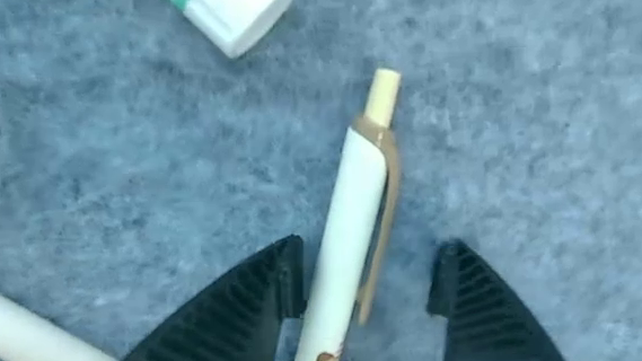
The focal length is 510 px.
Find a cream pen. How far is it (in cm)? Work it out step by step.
Position in the image: (344, 225)
Edges: (321, 244), (380, 258)
Size in pixels = sqrt((380 - 321)**2 + (258 - 244)**2) = 61 px
Actual size ~ 1.5 cm
Distance = focal length * actual size / size in pixels = 510 * 1.5 / 61 = 12.5 cm
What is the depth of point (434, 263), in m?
0.12
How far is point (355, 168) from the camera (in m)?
0.11
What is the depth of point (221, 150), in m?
0.12
